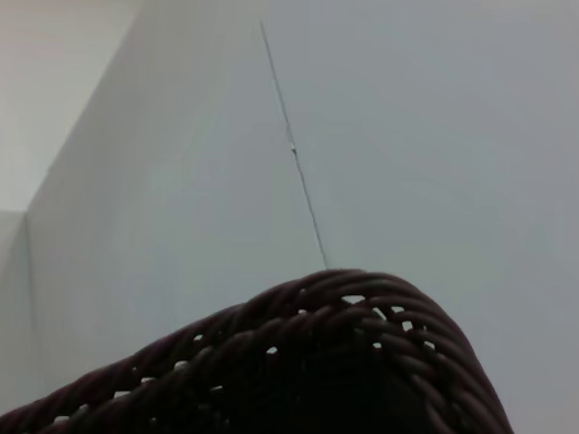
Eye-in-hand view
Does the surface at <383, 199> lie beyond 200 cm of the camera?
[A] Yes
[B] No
B

